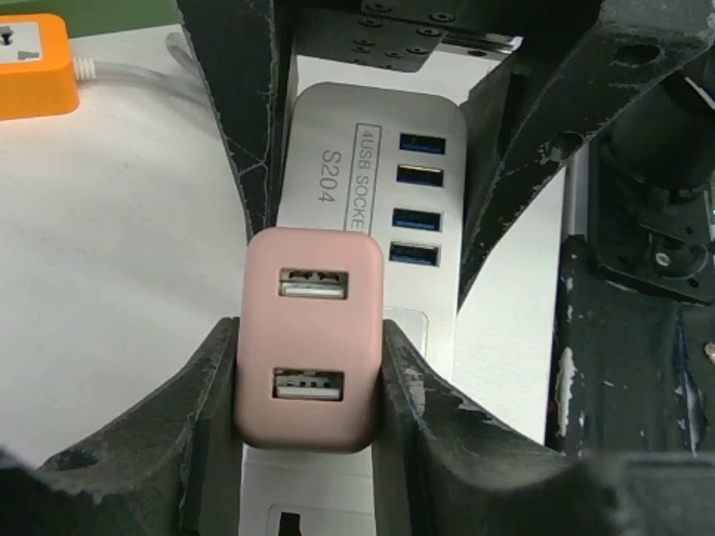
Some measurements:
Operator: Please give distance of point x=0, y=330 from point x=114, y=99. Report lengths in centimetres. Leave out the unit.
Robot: 15.4
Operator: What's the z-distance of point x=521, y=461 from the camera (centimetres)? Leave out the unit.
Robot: 7.3
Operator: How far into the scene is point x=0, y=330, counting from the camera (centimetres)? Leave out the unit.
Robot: 26.3
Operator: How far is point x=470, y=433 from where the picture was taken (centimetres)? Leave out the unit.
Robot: 8.5
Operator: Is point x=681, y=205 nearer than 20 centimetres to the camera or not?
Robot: no
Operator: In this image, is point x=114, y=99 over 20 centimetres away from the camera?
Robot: yes
